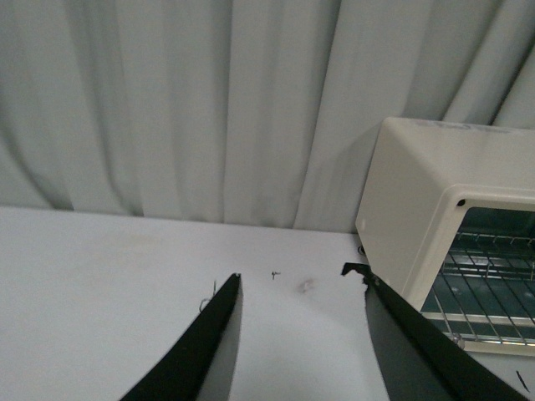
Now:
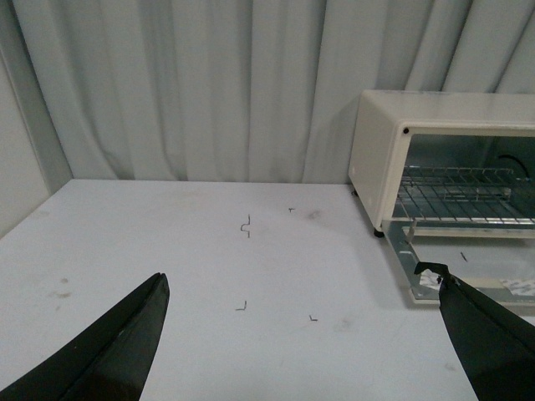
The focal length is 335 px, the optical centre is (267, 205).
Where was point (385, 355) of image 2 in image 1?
out of view
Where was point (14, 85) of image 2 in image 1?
out of view
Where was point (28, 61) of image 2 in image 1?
out of view
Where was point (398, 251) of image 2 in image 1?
hidden
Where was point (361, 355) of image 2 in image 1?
out of view
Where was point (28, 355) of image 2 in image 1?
out of view
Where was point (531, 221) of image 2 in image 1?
out of view
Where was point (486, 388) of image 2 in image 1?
on the gripper
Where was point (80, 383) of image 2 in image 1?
on the gripper
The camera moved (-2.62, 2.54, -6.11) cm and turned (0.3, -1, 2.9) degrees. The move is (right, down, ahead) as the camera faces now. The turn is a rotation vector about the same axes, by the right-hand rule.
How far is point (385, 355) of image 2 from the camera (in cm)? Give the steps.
Match in image 1: out of view, so can't triangulate
Depth ≈ 36.7 cm
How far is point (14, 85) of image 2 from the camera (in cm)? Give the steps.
Match in image 1: out of view, so can't triangulate
Depth ≈ 53.9 cm
